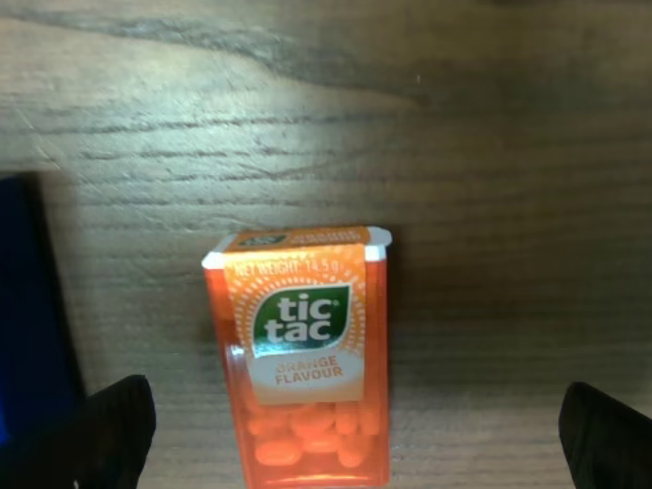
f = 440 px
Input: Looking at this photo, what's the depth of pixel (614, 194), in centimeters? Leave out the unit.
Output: 10.1
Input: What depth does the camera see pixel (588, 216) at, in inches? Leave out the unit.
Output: 4.0
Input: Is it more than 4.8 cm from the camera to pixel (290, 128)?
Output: Yep
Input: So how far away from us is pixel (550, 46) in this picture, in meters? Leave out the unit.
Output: 0.091
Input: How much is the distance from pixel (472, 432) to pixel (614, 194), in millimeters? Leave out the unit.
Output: 73
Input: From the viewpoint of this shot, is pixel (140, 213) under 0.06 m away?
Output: Nope
